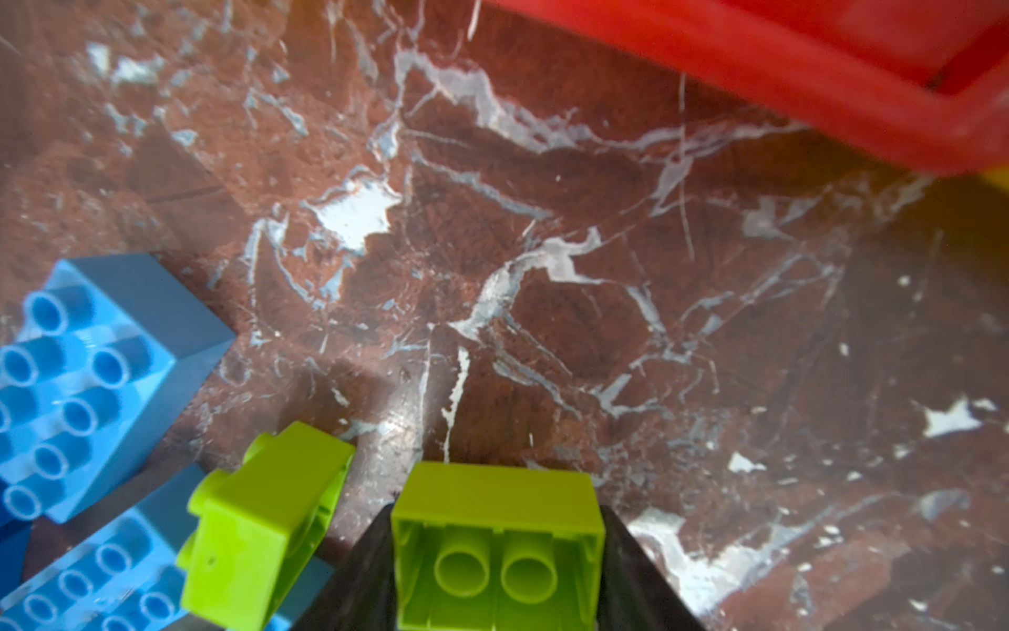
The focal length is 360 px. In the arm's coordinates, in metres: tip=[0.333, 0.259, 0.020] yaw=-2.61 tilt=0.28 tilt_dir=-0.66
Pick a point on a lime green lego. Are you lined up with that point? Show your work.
Lime green lego: at (499, 533)
Where the gripper would land: (487, 521)
Gap right in the picture ≈ 0.004 m
Gap up in the picture ≈ 0.005 m, after correcting for the viewing angle (in raw pixels, the point is below the landing spot)
Picture right, in the arm's axes = (cos(yaw), sin(yaw)) = (cos(-2.61), sin(-2.61)) = (-0.862, -0.507)
Picture up, in the arm's axes = (-sin(yaw), cos(yaw)) = (0.507, -0.862)
Move = gap right * picture right + gap up * picture up = 0.004 * (-0.862, -0.507) + 0.005 * (0.507, -0.862) = (-0.001, -0.006) m
Target = tip + move = (0.333, 0.259) + (-0.001, -0.006) = (0.332, 0.253) m
Distance to move = sqrt((-0.001)^2 + (-0.006)^2) = 0.006 m
Lined up (within 0.02 m)? 0.006 < 0.02, so yes
